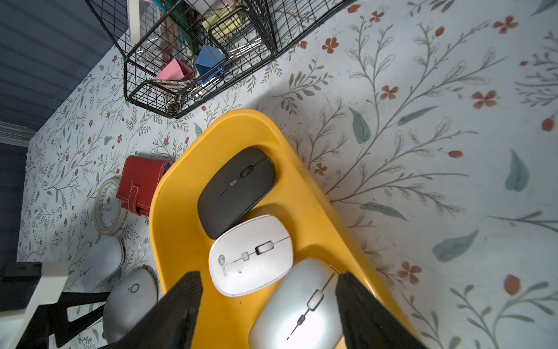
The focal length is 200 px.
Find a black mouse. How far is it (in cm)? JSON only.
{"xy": [243, 182], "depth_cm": 20.2}
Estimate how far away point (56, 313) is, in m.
0.243
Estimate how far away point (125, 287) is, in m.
0.261
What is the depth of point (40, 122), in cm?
62.4
